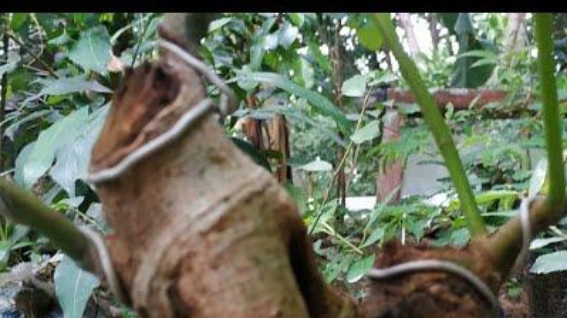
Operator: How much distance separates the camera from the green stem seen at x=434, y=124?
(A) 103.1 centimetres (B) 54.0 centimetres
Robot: B
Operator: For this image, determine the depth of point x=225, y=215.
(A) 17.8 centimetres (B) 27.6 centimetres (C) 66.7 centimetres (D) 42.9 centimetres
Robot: D
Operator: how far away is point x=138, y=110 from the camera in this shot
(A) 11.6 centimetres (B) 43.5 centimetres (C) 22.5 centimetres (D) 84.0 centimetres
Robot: B
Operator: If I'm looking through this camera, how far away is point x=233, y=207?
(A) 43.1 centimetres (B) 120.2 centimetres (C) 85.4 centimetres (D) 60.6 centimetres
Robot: A
